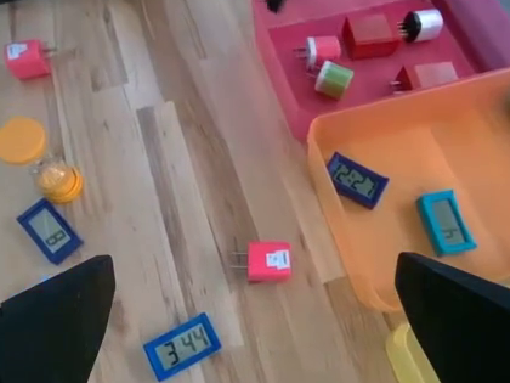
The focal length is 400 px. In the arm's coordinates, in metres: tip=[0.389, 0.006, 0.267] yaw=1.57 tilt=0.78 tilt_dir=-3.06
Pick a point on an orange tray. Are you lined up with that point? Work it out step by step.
Orange tray: pixel (443, 139)
Going straight down, the gripper lands at: (259, 343)
Offset right in the picture ≈ 0.209 m
Offset up in the picture ≈ 0.211 m
Picture right, in the arm's axes = (cos(yaw), sin(yaw)) = (cos(1.57), sin(1.57)) = (0.001, 1.000)
Picture up, in the arm's axes = (-sin(yaw), cos(yaw)) = (-1.000, 0.001)
Move = offset right * picture right + offset up * picture up = 0.209 * (0.001, 1.000) + 0.211 * (-1.000, 0.001) = (-0.211, 0.209) m
Target = tip + move = (0.389, 0.006) + (-0.211, 0.209) = (0.178, 0.215) m
Distance to move = sqrt((-0.211)^2 + 0.209^2) = 0.297 m
Lined up (within 0.02 m)? 0.297 >= 0.02, so no
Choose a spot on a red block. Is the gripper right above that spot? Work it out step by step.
Red block: pixel (370, 32)
Going straight down, the gripper lands at: (259, 343)
Offset right in the picture ≈ 0.139 m
Offset up in the picture ≈ 0.338 m
Picture right, in the arm's axes = (cos(yaw), sin(yaw)) = (cos(1.57), sin(1.57)) = (0.001, 1.000)
Picture up, in the arm's axes = (-sin(yaw), cos(yaw)) = (-1.000, 0.001)
Move = offset right * picture right + offset up * picture up = 0.139 * (0.001, 1.000) + 0.338 * (-1.000, 0.001) = (-0.338, 0.139) m
Target = tip + move = (0.389, 0.006) + (-0.338, 0.139) = (0.051, 0.145) m
Distance to move = sqrt((-0.338)^2 + 0.139^2) = 0.365 m
Lined up (within 0.02 m)? 0.365 >= 0.02, so no
